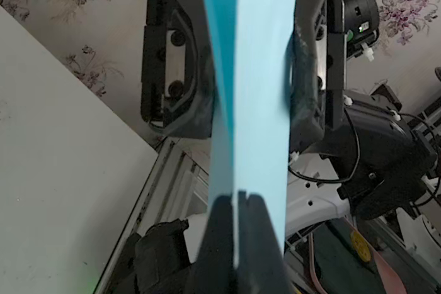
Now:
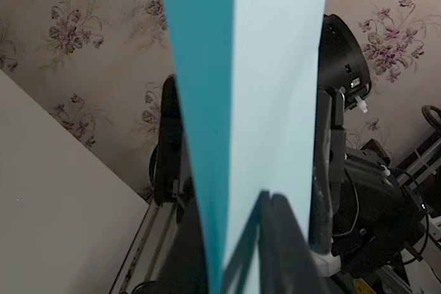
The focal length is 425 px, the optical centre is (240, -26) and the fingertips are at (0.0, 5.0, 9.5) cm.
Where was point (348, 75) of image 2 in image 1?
[357, 18]
